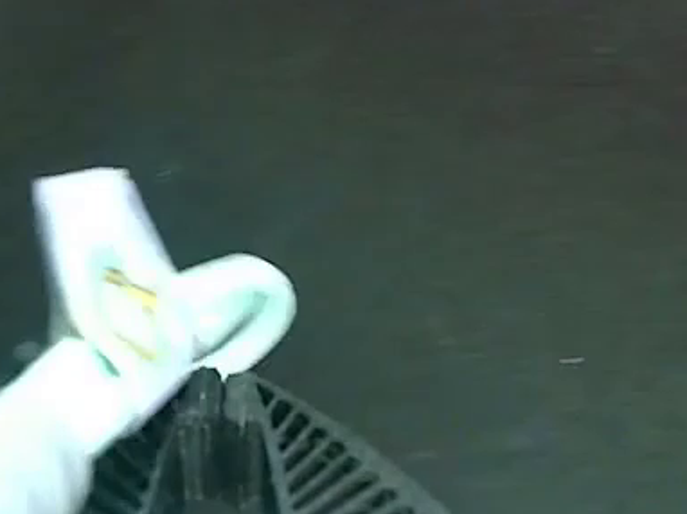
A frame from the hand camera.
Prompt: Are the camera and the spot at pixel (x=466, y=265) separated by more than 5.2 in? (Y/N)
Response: Y

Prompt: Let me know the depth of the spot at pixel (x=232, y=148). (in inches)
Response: 8.3 in

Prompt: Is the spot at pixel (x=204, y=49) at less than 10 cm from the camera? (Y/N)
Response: N

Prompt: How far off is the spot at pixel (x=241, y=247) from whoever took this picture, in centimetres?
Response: 20.3 cm

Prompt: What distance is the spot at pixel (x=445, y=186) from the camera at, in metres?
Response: 0.209 m

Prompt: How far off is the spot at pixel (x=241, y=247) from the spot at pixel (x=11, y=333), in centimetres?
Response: 6.1 cm

